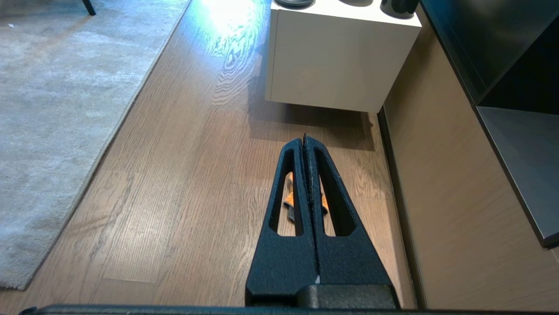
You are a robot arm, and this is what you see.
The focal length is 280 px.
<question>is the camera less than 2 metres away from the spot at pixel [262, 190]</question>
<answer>yes</answer>
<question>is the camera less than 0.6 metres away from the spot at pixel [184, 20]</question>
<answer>no</answer>
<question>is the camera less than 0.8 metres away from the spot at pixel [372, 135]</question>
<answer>no</answer>
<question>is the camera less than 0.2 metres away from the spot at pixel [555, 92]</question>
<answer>no</answer>
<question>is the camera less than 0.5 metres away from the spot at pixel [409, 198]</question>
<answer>no</answer>
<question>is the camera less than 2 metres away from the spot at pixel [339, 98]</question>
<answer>yes</answer>
